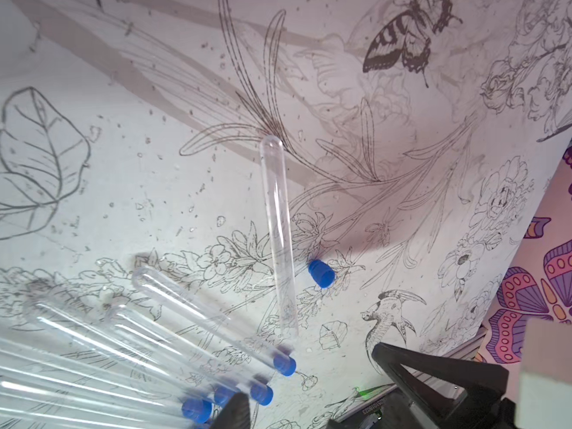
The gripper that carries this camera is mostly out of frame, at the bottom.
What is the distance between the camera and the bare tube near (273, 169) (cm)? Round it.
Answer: Estimated at 18 centimeters.
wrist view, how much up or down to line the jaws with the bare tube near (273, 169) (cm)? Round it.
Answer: Around 5 centimeters up, I think.
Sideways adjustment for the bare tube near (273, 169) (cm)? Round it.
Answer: 3 centimeters left, roughly.
